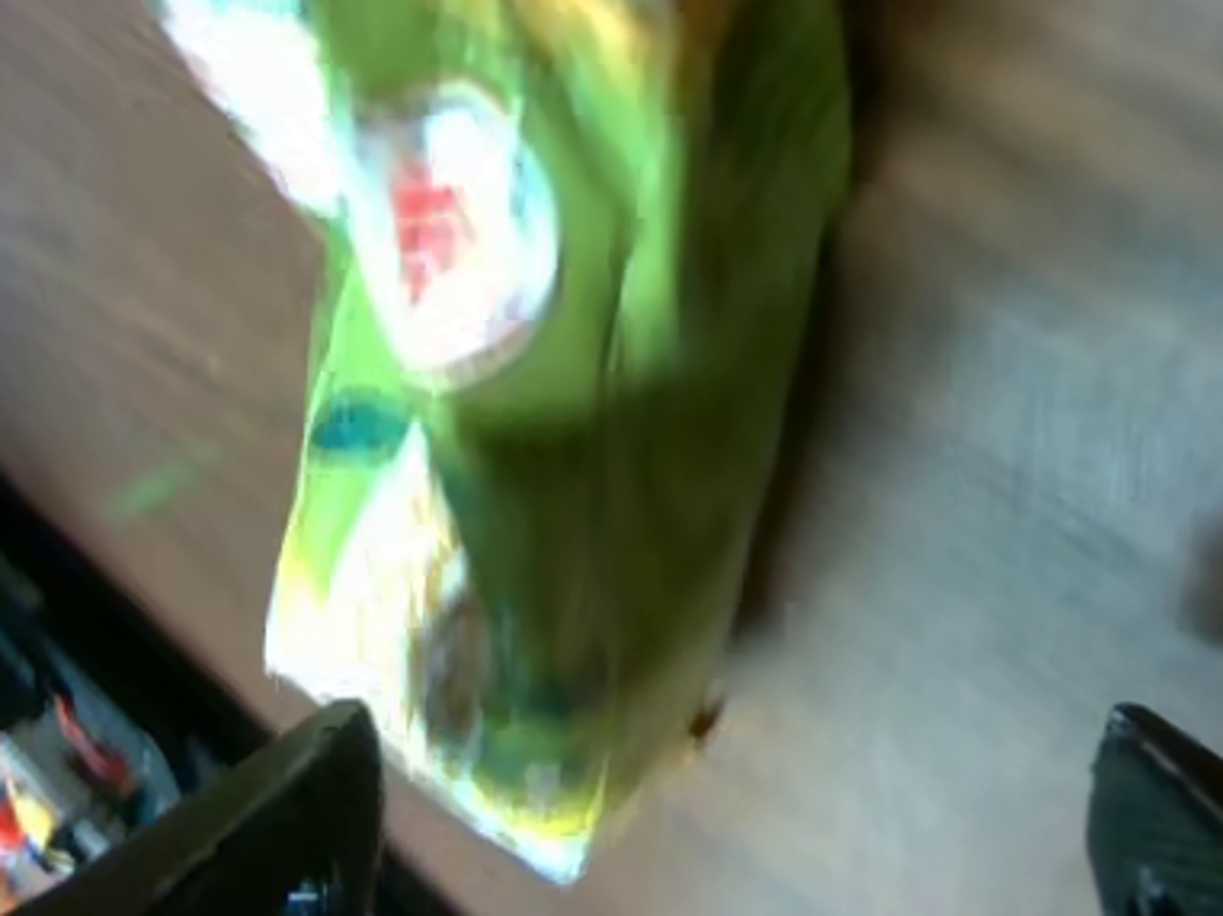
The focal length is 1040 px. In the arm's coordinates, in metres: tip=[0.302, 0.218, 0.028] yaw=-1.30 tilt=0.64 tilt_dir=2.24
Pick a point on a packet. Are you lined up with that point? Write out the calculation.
Packet: pixel (529, 91)
Where the gripper would land if it went straight down: (911, 522)
Offset right in the picture ≈ -0.027 m
Offset up in the picture ≈ 0.054 m
Picture right, in the arm's axes = (cos(yaw), sin(yaw)) = (cos(-1.30), sin(-1.30)) = (0.267, -0.964)
Picture up, in the arm's axes = (-sin(yaw), cos(yaw)) = (0.964, 0.267)
Move = offset right × picture right + offset up × picture up = -0.027 × (0.267, -0.964) + 0.054 × (0.964, 0.267) = (0.045, 0.040) m
Goal = tip + move = (0.302, 0.218) + (0.045, 0.040) = (0.347, 0.258) m
Length of the move = √(0.045² + 0.040²) = 0.060 m
Lined up (within 0.02 m)? 0.060 ≥ 0.02, so no
